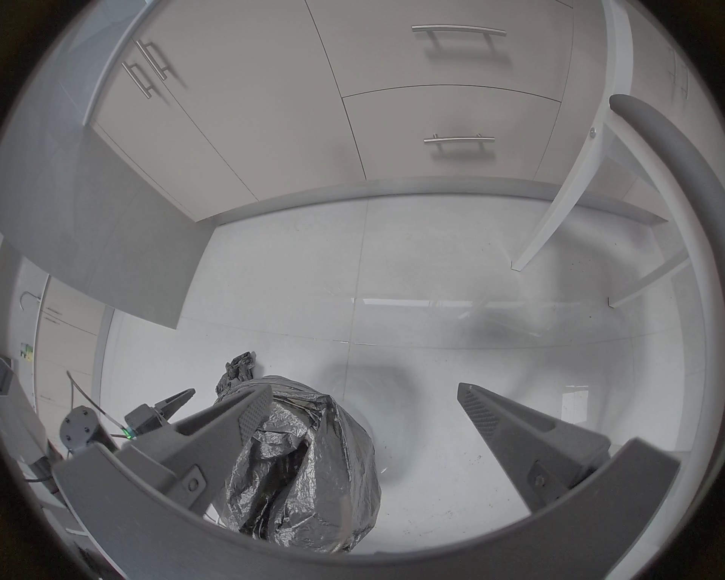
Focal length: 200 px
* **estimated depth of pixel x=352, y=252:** 54.5 cm.
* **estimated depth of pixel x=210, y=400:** 47.0 cm.
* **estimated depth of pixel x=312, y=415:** 16.5 cm.
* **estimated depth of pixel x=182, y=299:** 65.6 cm.
